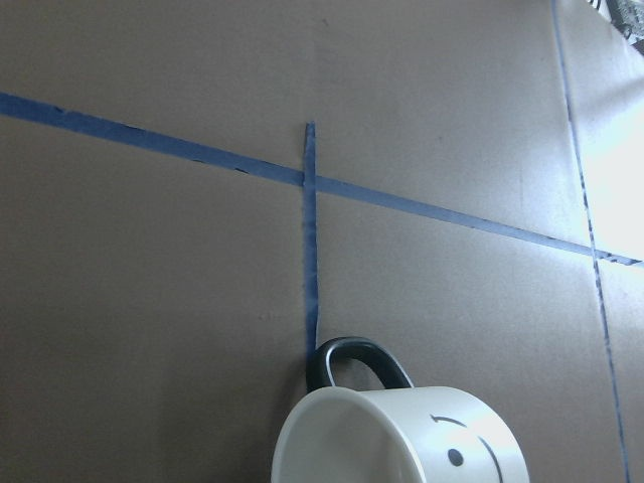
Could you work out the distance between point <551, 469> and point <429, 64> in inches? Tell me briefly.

Roughly 13.8 inches in a straight line.

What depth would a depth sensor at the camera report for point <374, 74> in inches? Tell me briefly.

About 13.5 inches from the camera.

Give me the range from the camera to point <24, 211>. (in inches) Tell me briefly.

Estimated at 7.4 inches.

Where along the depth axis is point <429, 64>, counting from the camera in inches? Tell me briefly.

About 15.3 inches from the camera.

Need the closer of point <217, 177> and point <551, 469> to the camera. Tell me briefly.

The nearer one is point <217, 177>.

